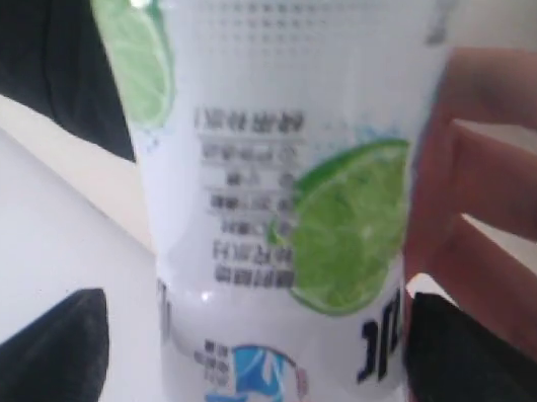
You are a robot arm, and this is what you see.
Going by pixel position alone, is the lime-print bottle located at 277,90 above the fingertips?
Yes

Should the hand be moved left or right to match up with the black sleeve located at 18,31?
Left

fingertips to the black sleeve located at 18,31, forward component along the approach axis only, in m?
0.104m

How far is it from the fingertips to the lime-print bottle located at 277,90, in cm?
6.6cm

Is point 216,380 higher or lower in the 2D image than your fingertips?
Lower

